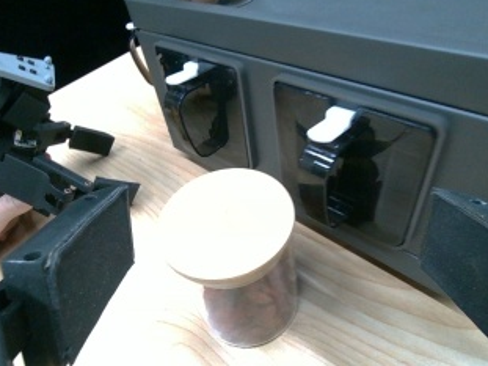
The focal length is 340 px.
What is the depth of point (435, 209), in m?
0.089
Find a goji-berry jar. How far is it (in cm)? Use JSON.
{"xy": [226, 220], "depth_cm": 16.3}
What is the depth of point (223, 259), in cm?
14.8
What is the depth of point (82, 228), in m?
0.072
